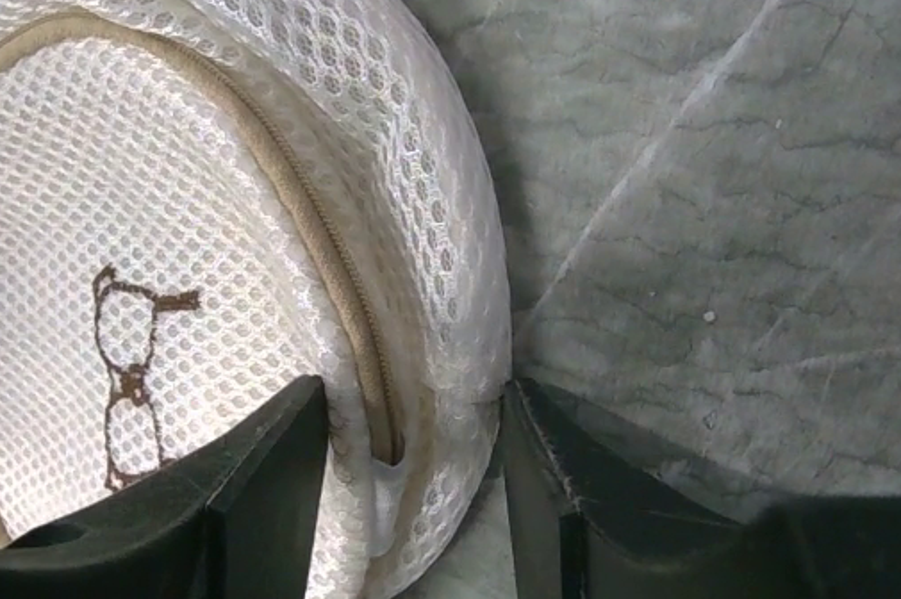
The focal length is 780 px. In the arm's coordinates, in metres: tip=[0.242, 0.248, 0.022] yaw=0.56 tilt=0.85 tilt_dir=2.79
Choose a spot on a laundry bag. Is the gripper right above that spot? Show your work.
Laundry bag: pixel (198, 229)
Where the gripper would land: (417, 395)
Gap right in the picture ≈ -0.048 m
Gap up in the picture ≈ 0.030 m
Picture right, in the arm's axes = (cos(yaw), sin(yaw)) = (cos(0.56), sin(0.56)) = (0.847, 0.531)
Picture up, in the arm's axes = (-sin(yaw), cos(yaw)) = (-0.531, 0.847)
Move = gap right * picture right + gap up * picture up = -0.048 * (0.847, 0.531) + 0.030 * (-0.531, 0.847) = (-0.057, 0.000) m
New position = tip + move = (0.242, 0.248) + (-0.057, 0.000) = (0.185, 0.248) m
Distance to move = sqrt((-0.057)^2 + 0.000^2) = 0.057 m
Lined up (within 0.02 m)? 0.057 >= 0.02, so no
